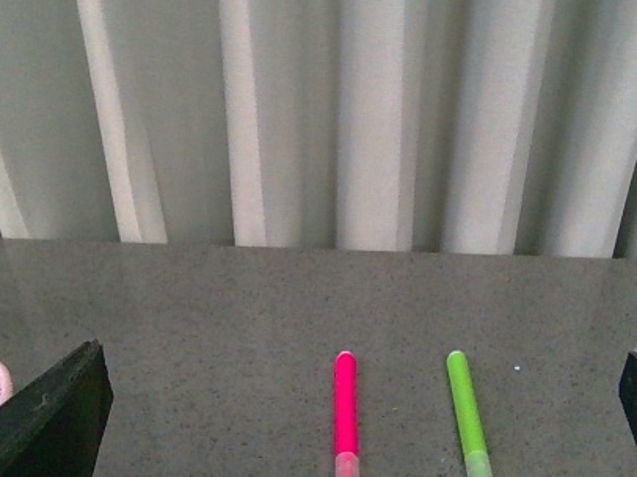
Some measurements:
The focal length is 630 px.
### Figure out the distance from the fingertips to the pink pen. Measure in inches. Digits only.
13.7

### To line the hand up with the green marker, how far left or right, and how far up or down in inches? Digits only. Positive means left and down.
(-4.1, 10.4)

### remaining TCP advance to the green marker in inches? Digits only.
8.6

